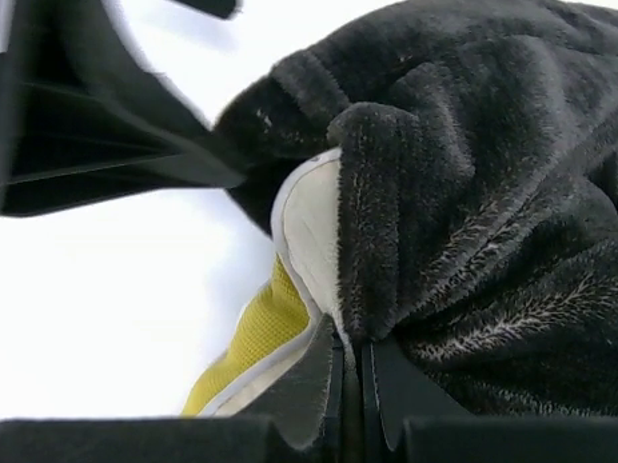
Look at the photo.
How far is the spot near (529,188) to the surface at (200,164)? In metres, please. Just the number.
0.102

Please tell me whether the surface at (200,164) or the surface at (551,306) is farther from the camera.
surface at (200,164)

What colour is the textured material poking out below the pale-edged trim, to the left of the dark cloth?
The textured material is yellow.

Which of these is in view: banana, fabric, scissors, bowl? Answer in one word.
Fabric

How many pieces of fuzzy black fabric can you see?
Just one

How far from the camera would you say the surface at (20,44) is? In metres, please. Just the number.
0.124

